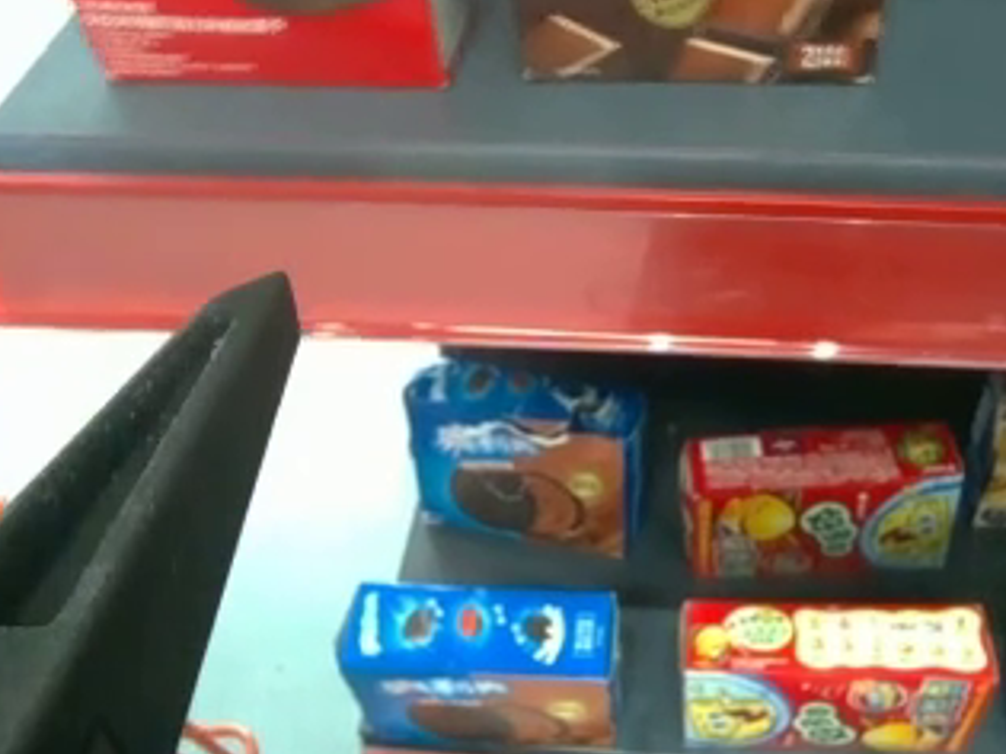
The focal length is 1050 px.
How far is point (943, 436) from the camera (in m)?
0.590
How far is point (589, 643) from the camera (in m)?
0.521
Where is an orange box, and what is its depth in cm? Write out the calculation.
Pixel: (803, 672)
Edge pixels: (684, 675), (997, 679)
Span in the image = sqrt((997 - 684)^2 + (679 - 675)^2) = 313 px
True span ≈ 15.1 cm
Distance from the camera = focal length * true span / span in the image = 1050 * 15.1 / 313 = 50.7 cm
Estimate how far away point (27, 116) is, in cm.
26.7
